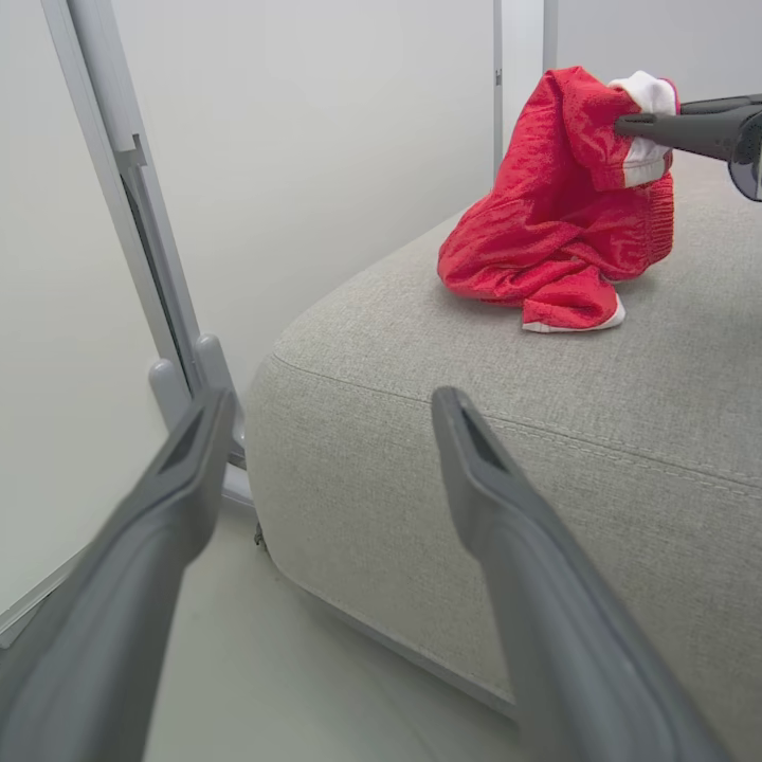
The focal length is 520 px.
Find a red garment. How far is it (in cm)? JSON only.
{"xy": [566, 231], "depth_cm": 34.3}
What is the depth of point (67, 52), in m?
0.50
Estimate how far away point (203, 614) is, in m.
0.60
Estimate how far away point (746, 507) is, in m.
0.23
